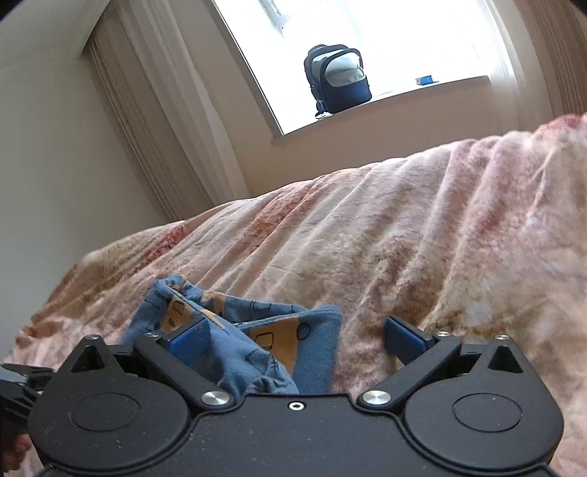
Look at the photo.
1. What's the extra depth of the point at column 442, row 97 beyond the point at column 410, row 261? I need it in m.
0.91m
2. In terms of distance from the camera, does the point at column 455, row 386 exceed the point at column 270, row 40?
no
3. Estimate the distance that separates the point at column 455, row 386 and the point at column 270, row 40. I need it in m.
2.48m
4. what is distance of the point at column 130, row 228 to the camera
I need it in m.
2.12m
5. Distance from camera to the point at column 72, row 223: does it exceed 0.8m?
yes
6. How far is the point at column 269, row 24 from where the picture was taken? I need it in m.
1.73m
